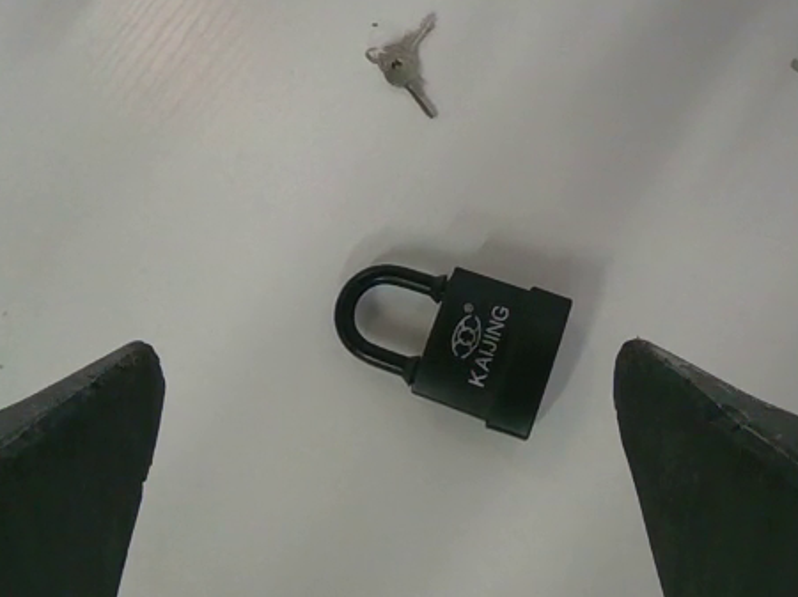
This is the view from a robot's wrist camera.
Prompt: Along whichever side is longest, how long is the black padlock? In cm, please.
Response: 8.9

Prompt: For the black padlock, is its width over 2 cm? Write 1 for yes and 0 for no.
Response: 1

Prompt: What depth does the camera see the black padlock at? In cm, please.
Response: 28.8

